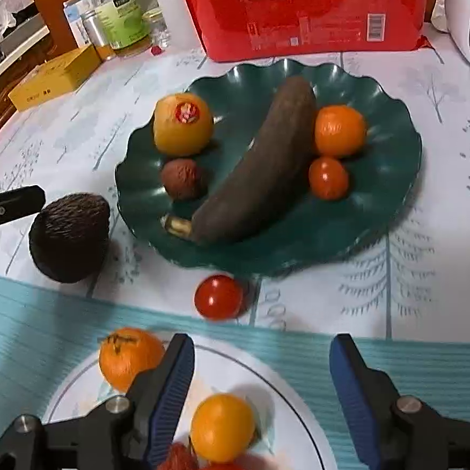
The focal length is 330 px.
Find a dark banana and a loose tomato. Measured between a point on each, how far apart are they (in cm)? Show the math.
Dark banana: pixel (261, 171), depth: about 19.2 cm
Loose tomato: pixel (219, 297), depth: about 18.0 cm
Difference across the image: about 7.7 cm
Depth difference = 19.2 - 18.0 = 1.2 cm
Total distance = sqrt(difference across the image^2 + depth difference^2) = sqrt(7.7^2 + 1.2^2) = 7.8 cm
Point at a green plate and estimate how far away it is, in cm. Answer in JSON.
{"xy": [389, 187], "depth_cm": 20.2}
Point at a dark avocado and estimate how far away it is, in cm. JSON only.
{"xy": [70, 236], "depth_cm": 18.1}
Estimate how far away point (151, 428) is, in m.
0.072
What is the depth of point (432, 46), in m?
0.335
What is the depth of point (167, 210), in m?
0.236
